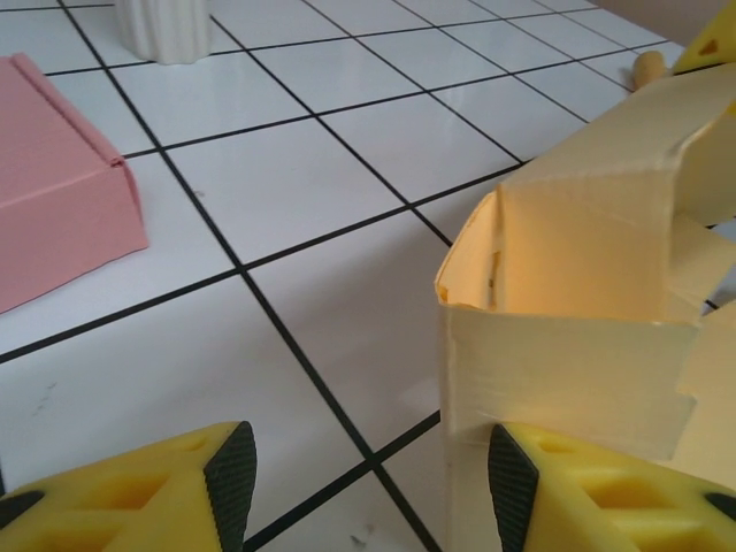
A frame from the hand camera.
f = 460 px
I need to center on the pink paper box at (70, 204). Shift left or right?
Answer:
left
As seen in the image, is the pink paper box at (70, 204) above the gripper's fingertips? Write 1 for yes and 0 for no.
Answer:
1
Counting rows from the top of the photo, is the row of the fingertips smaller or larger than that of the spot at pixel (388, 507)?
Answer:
smaller
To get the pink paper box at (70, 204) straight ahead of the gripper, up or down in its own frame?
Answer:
up
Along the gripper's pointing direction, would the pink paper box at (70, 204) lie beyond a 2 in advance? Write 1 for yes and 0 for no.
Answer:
1
